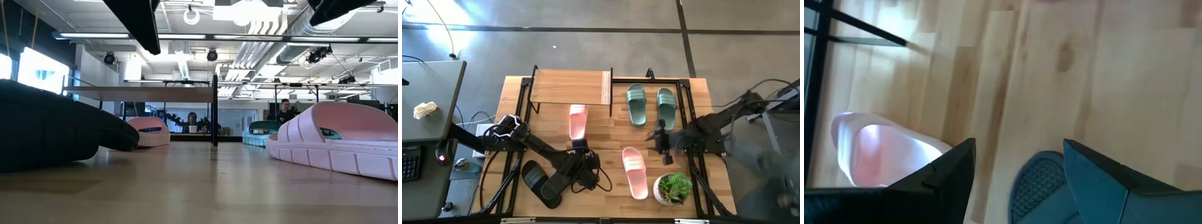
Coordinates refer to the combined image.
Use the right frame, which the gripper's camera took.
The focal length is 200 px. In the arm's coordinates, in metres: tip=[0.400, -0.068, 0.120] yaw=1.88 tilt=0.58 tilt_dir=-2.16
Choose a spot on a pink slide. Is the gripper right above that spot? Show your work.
Pink slide: pixel (872, 149)
Spot straight below the gripper: (1057, 140)
Offset right in the picture ≈ -0.308 m
Offset up in the picture ≈ -0.018 m
Picture right, in the arm's axes = (cos(yaw), sin(yaw)) = (cos(1.88), sin(1.88)) = (-0.304, 0.953)
Picture up, in the arm's axes = (-sin(yaw), cos(yaw)) = (-0.953, -0.304)
Move = offset right · picture right + offset up · picture up = -0.308 · (-0.304, 0.953) + (-0.018) · (-0.953, -0.304) = (0.111, -0.288) m
Goal = tip + move = (0.400, -0.068) + (0.111, -0.288) = (0.511, -0.356) m
Length of the move = √(0.111² + (-0.288)²) = 0.309 m
Lined up (within 0.02 m)? 0.309 ≥ 0.02, so no
